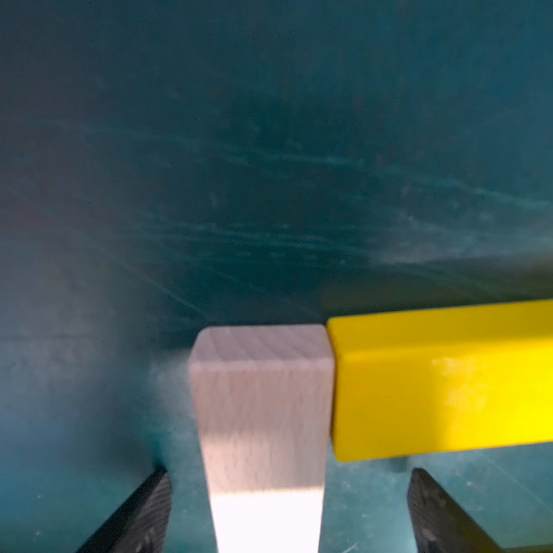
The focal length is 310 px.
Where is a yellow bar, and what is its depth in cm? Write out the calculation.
Location: (454, 379)
Opposite edges: (528, 302), (540, 442)
Apparent span = √((540 − 528)² + (442 − 302)²) = 141 px
Physical span ≈ 3.2 cm
Distance = focal length × physical span / apparent span = 310 × 3.2 / 141 = 7.0 cm
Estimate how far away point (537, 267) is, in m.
0.068
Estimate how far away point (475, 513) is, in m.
0.112
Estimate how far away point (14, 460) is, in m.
0.086
